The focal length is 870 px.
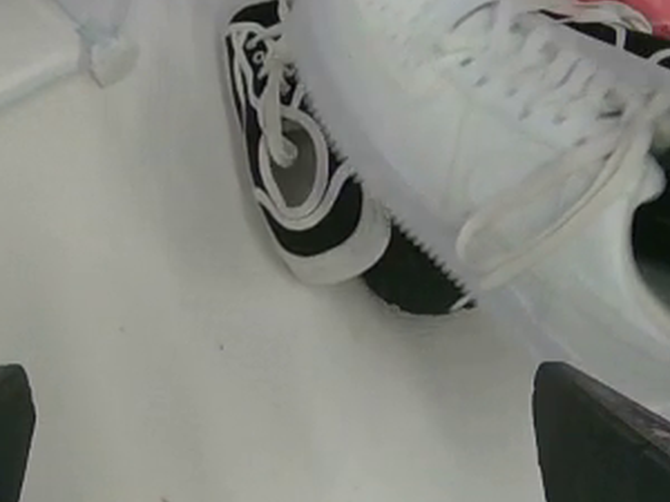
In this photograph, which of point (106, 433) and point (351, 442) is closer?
point (106, 433)

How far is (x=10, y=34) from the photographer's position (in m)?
0.565

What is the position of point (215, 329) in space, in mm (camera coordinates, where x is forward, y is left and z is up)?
(539, 75, -49)

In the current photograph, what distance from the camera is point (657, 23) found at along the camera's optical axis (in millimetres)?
851

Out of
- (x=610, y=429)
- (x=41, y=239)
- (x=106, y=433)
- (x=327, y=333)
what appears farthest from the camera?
(x=327, y=333)

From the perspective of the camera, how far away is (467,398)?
1.976ft

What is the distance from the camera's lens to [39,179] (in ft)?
1.749

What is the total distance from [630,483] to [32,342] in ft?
1.405

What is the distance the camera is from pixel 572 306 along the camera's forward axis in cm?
38.9

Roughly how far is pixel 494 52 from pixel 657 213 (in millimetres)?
104

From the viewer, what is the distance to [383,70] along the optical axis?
1.385ft

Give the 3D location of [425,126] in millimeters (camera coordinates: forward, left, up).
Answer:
(413, -42, 58)

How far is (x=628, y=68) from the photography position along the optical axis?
63.3 cm

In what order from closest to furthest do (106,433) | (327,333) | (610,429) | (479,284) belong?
(610,429)
(479,284)
(106,433)
(327,333)

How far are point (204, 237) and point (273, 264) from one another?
0.050m

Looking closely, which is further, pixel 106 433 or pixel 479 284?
pixel 106 433

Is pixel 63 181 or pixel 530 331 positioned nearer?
pixel 530 331

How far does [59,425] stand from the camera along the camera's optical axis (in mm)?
466

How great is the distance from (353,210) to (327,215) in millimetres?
20

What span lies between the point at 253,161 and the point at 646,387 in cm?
28.1

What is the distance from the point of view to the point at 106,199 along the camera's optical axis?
1.796ft

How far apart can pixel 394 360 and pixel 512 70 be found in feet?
0.799

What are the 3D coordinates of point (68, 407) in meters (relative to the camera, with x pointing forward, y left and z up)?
(0.474, 0.148, -0.087)
